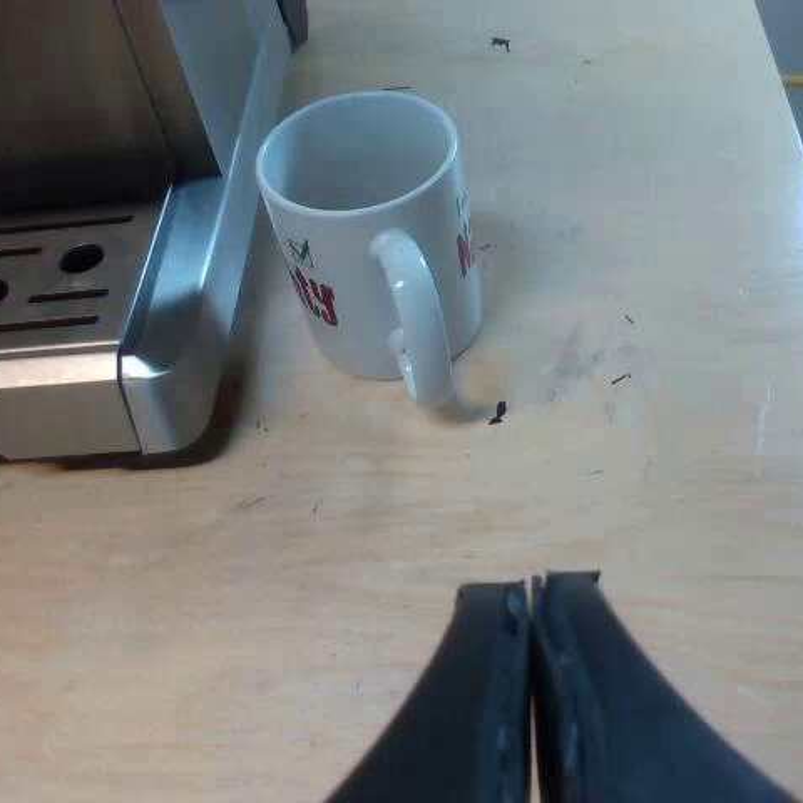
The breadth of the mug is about 7.7 cm.
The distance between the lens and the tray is 42.7 cm.
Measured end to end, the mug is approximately 12.3 cm.
